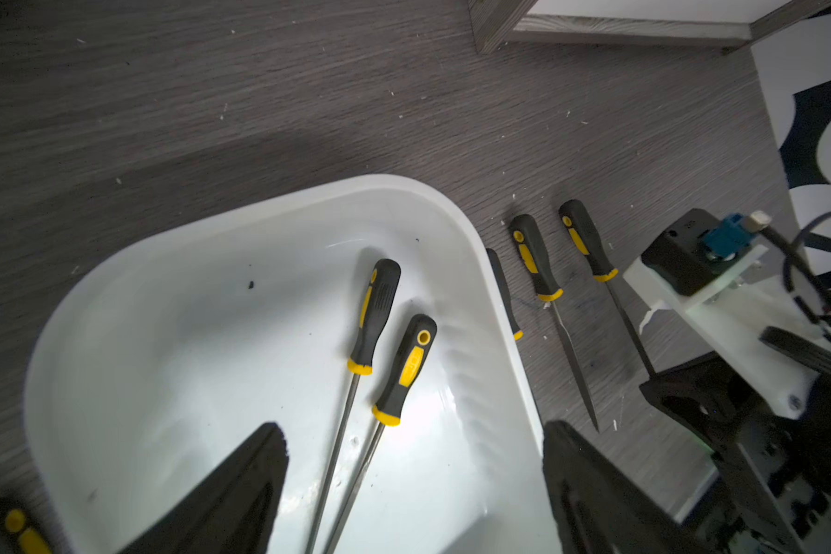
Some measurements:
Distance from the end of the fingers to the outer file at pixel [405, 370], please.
80 mm
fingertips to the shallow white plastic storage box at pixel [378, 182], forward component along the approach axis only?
61 mm
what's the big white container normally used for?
holding or storing things
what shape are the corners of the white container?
they're smoothly rounded.
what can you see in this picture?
there's a white plastic tub, several hand tools with black and yellow handles, a grey wood-grain surface, and parts of some robot hardware with a cable.
